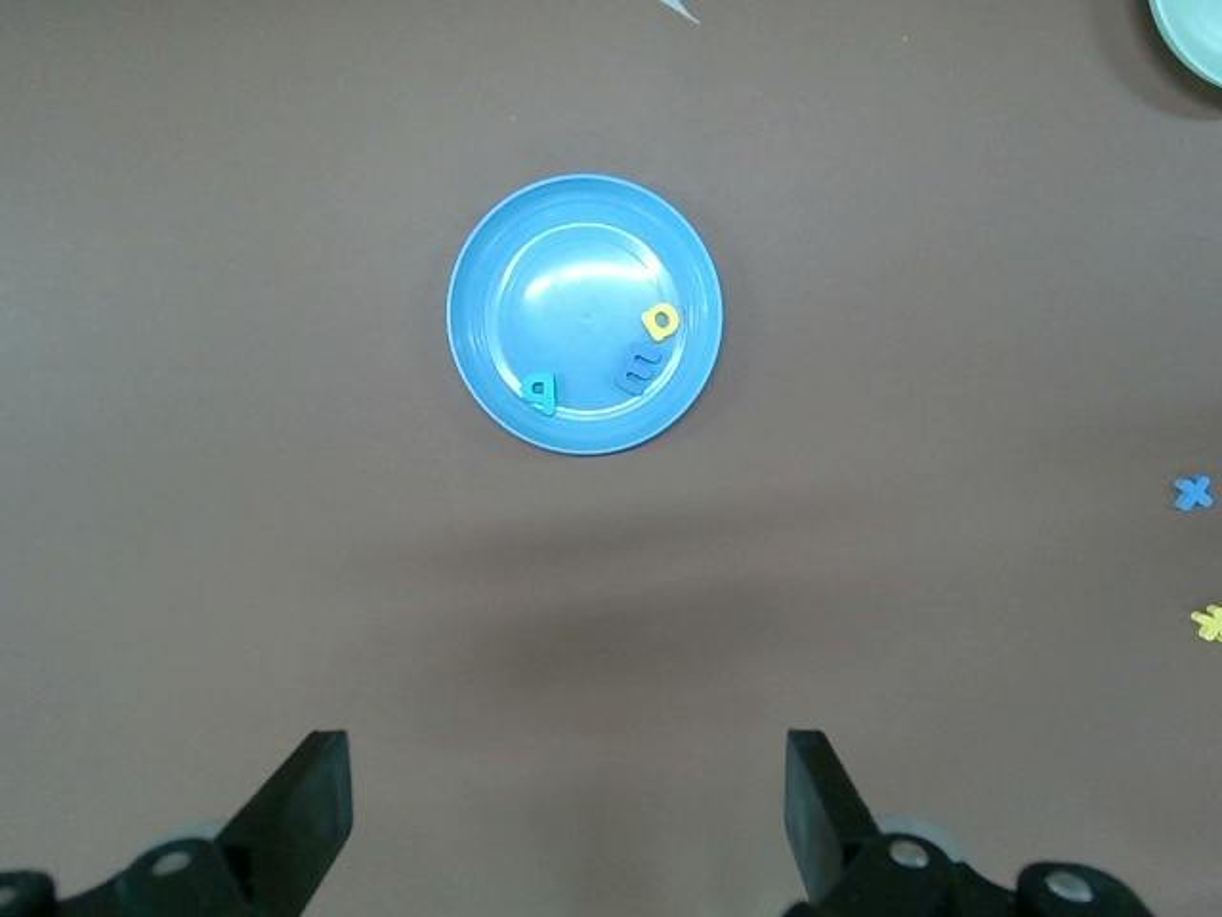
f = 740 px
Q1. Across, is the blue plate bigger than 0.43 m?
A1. no

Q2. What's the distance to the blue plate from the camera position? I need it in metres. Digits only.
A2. 0.531

